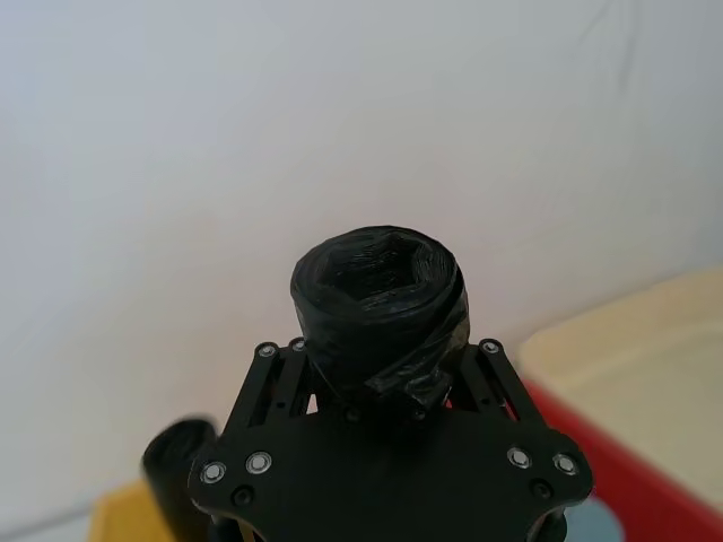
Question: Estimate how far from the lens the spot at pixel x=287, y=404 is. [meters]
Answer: 0.132 meters

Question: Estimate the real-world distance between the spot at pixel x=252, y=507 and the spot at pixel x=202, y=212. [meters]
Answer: 0.277 meters

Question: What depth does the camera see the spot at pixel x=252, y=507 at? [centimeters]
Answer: 9.5 centimeters

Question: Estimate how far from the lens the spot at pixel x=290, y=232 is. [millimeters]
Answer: 368 millimeters

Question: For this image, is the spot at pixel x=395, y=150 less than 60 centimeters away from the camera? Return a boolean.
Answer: true

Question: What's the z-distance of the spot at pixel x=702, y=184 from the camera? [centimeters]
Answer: 53.3 centimeters

